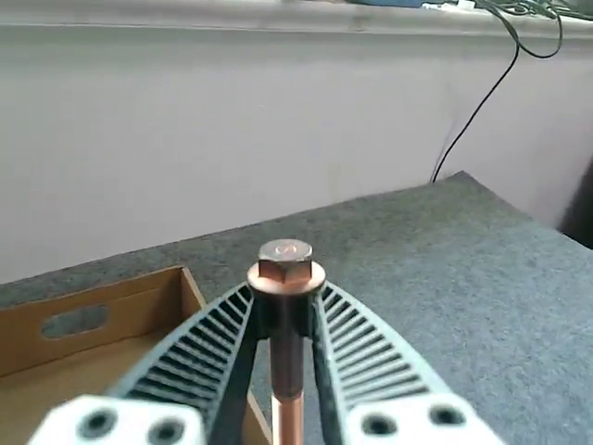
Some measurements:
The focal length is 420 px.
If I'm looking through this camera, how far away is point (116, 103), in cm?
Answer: around 35.7 cm
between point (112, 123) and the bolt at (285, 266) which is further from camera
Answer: point (112, 123)
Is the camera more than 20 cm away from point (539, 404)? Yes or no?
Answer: yes
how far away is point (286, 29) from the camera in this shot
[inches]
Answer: around 15.8 in
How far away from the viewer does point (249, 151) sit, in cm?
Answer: around 46.3 cm
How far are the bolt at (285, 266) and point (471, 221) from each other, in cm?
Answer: around 57.6 cm
